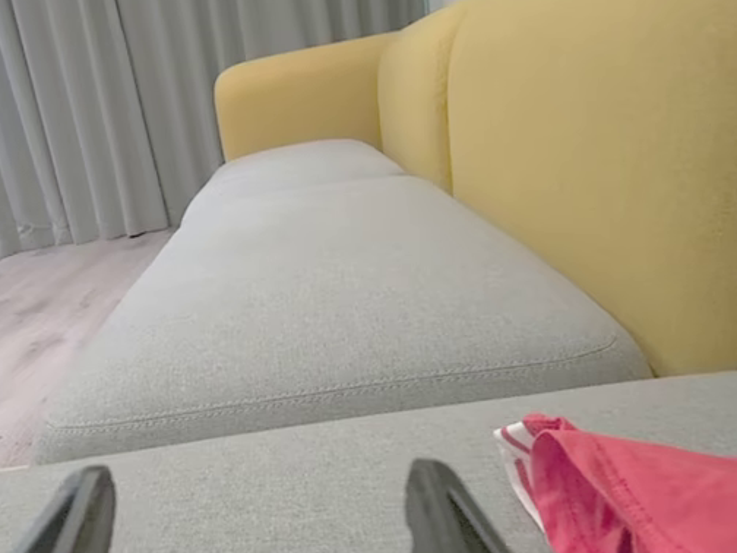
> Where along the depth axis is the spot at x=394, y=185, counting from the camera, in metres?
1.428m, roughly.
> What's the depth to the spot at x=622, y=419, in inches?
It's 16.3in away.
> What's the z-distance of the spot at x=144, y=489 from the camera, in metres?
Around 0.373m.
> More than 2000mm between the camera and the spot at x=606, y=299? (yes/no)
no
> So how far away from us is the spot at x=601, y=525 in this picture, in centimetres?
Around 25.6cm.
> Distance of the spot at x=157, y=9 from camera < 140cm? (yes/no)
no
